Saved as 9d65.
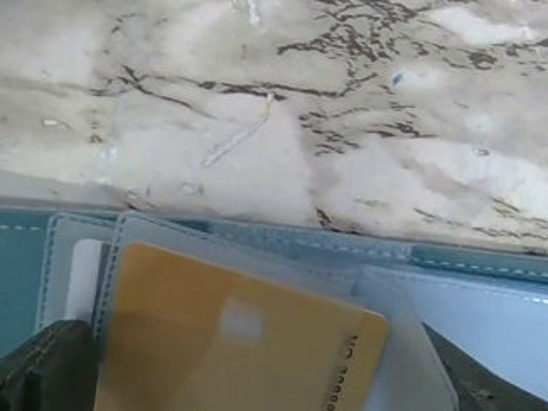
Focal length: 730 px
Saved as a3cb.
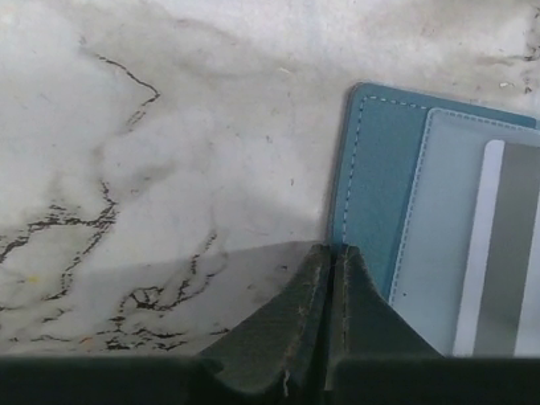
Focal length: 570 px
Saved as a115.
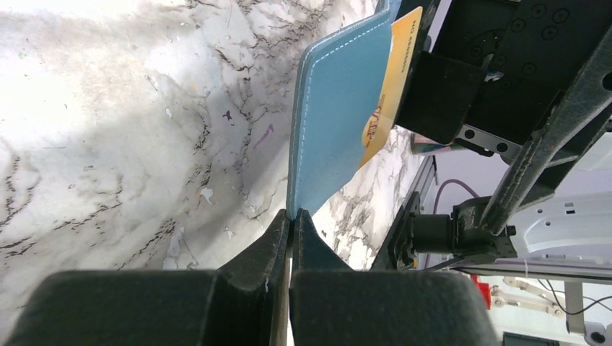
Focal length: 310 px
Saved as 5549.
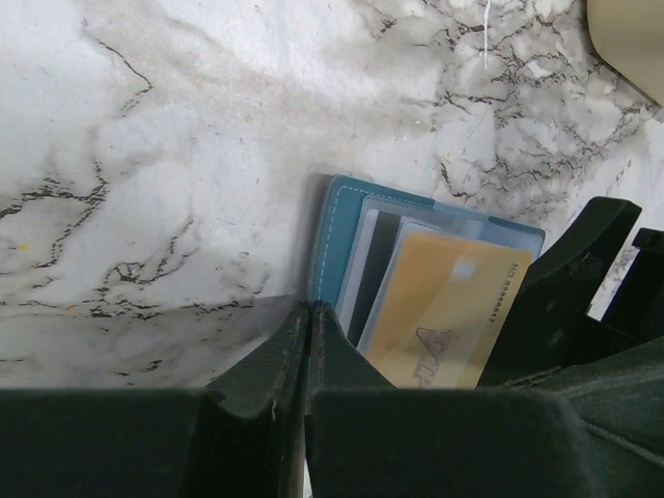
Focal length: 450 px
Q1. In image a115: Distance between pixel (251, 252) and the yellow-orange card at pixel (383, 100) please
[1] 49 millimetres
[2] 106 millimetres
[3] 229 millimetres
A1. [2] 106 millimetres

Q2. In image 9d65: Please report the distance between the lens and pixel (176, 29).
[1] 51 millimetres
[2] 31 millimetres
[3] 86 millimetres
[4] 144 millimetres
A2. [4] 144 millimetres

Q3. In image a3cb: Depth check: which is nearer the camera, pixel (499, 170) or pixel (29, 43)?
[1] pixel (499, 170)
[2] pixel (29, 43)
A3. [2] pixel (29, 43)

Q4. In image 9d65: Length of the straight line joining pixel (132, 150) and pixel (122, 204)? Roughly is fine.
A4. 12 millimetres

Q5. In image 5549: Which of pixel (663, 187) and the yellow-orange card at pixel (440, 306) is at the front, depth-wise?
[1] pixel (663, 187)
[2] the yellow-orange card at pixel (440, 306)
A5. [2] the yellow-orange card at pixel (440, 306)

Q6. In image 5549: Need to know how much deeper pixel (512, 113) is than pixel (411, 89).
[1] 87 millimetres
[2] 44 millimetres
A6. [2] 44 millimetres

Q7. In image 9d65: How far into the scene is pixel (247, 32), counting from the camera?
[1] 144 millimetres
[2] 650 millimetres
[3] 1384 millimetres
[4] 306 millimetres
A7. [1] 144 millimetres

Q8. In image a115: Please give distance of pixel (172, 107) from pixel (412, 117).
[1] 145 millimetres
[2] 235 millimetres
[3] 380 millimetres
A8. [1] 145 millimetres

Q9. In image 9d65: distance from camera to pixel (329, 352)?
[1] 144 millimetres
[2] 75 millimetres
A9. [1] 144 millimetres

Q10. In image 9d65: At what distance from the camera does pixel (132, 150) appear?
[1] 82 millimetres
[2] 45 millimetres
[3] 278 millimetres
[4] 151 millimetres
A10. [4] 151 millimetres

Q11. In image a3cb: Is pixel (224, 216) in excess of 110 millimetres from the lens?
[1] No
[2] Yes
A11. [2] Yes

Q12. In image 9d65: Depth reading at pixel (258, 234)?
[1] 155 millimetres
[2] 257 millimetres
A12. [1] 155 millimetres

